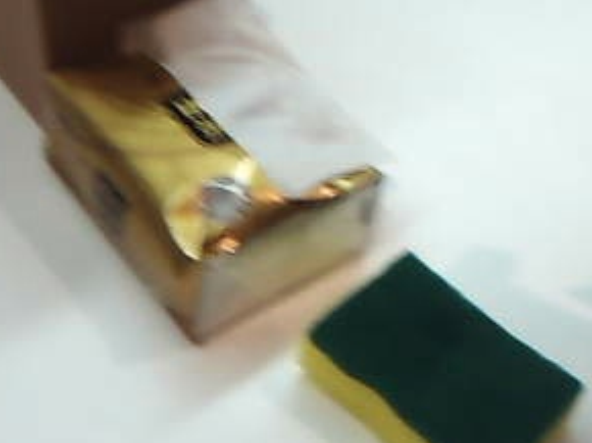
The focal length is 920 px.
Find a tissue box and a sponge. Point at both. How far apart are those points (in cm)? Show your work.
Tissue box: pixel (186, 205), depth: about 38.7 cm
Sponge: pixel (464, 401), depth: about 37.8 cm
Difference in the image plane: about 14.0 cm
Depth difference = 38.7 - 37.8 = 0.9 cm
Straight-line distance = sqrt(difference in the image plane^2 + depth difference^2) = sqrt(14.0^2 + 0.9^2) = 14.0 cm
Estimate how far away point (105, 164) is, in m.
0.409
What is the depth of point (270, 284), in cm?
41.6
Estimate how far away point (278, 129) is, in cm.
42.8
